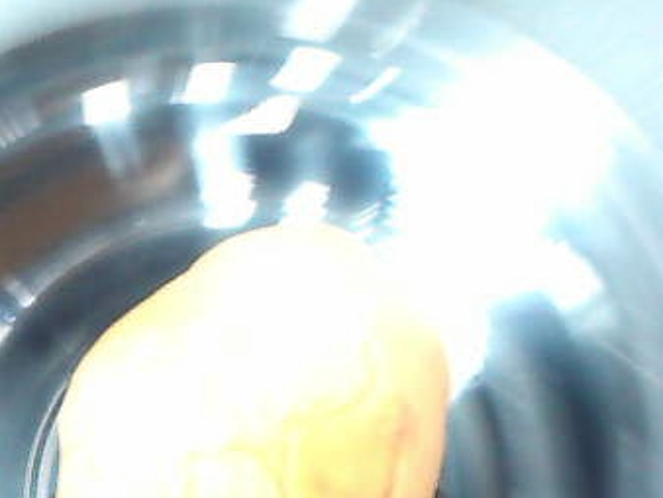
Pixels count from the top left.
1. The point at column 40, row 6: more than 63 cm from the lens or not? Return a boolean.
False
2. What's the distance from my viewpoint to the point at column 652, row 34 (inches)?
15.8 in
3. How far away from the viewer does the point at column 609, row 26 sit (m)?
0.404 m
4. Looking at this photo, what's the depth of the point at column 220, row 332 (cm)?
9.7 cm
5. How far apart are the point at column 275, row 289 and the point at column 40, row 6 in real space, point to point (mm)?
345 mm
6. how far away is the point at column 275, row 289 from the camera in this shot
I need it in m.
0.100 m
